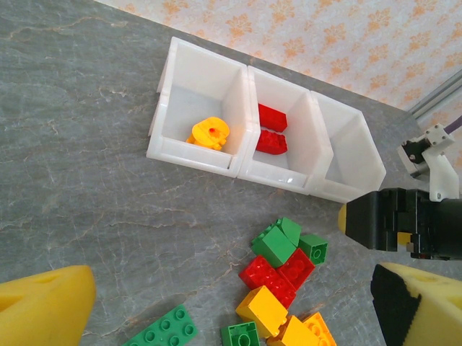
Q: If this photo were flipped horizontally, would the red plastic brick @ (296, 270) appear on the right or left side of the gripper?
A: left
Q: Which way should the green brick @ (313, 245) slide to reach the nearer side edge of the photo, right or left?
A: right
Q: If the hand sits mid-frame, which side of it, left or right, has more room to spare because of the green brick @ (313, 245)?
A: left
